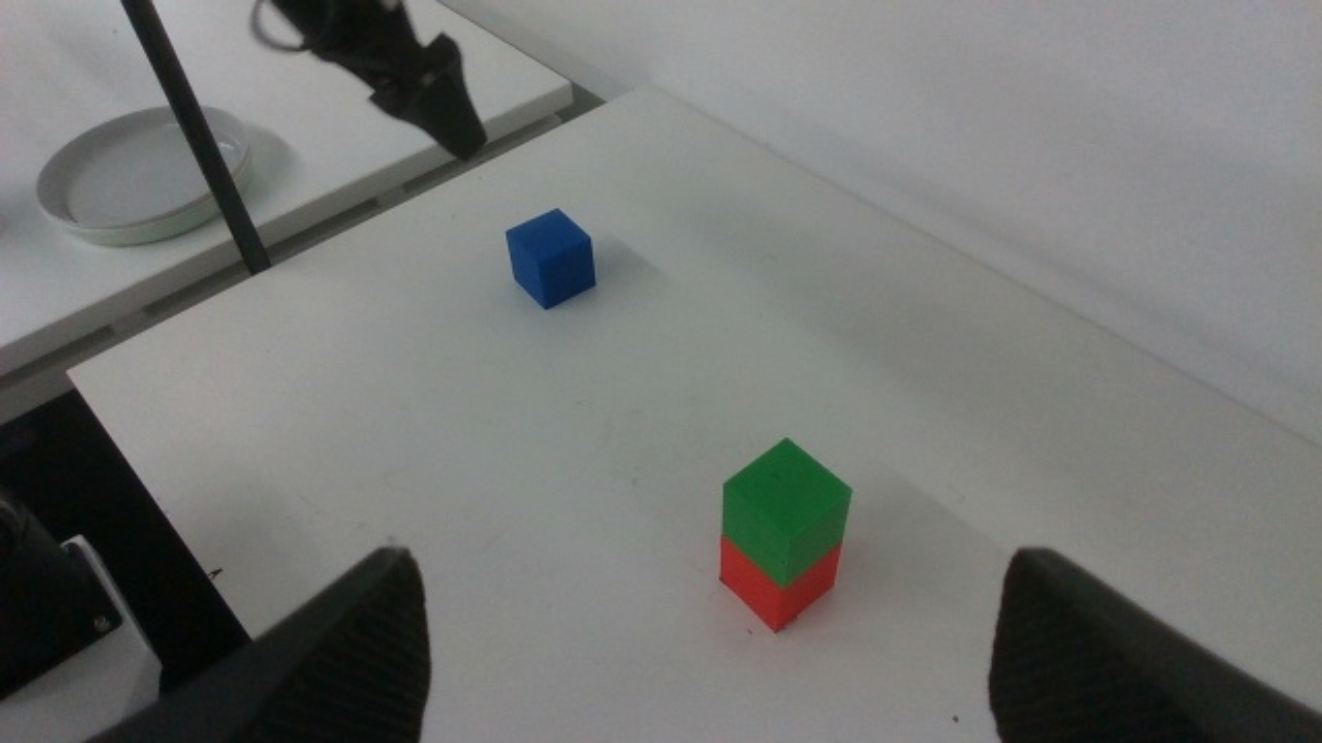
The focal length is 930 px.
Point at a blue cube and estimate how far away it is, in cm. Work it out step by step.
Pixel: (548, 240)
Opposite edges: (535, 220), (570, 297)
Apparent size = √((570 − 535)² + (297 − 220)²) = 85 px
Real size ≈ 6.6 cm
Distance from the camera = focal length × real size ÷ apparent size = 930 × 6.6 ÷ 85 = 72.2 cm
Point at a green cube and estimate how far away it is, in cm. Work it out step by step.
Pixel: (788, 498)
Opposite edges: (744, 551), (826, 469)
Apparent size = √((826 − 744)² + (551 − 469)²) = 116 px
Real size ≈ 6.6 cm
Distance from the camera = focal length × real size ÷ apparent size = 930 × 6.6 ÷ 116 = 52.9 cm
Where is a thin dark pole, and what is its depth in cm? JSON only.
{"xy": [176, 93], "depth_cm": 60.9}
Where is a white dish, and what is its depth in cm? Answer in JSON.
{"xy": [120, 184], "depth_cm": 84.3}
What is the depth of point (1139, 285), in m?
0.67
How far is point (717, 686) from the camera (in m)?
0.54
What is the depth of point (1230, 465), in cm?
63.1
